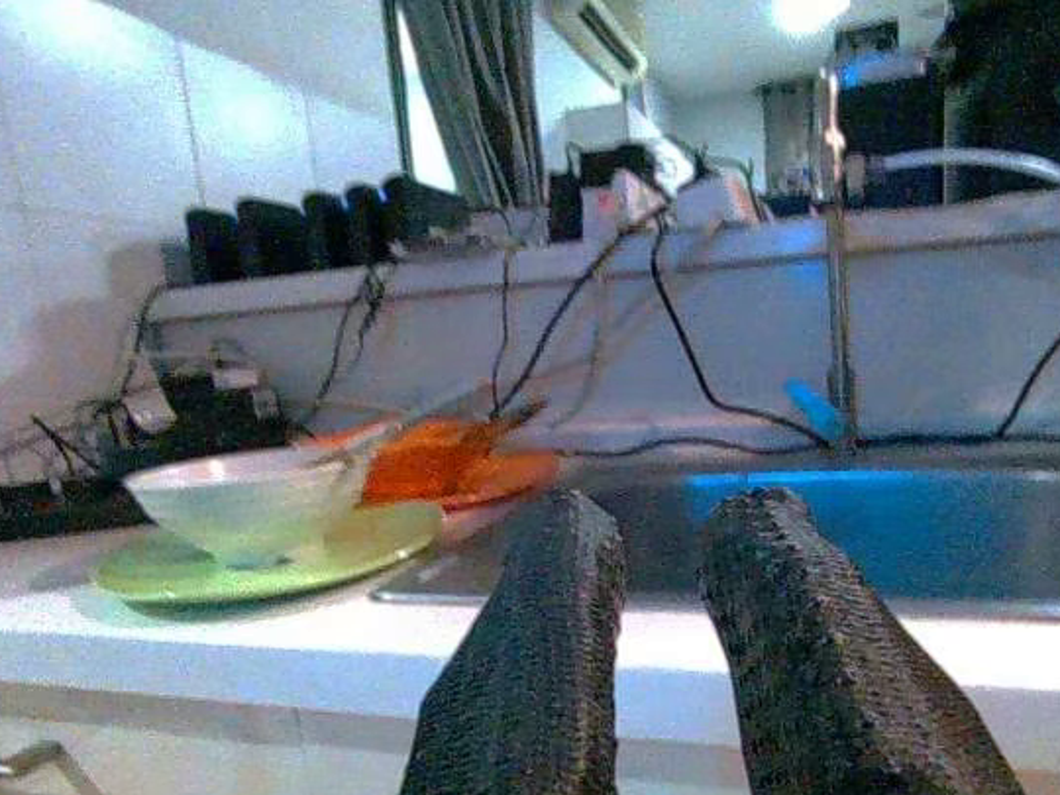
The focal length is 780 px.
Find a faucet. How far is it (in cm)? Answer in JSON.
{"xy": [831, 181], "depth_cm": 57.6}
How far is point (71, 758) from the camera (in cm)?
48.7
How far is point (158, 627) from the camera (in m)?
0.448
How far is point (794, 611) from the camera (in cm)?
7.3
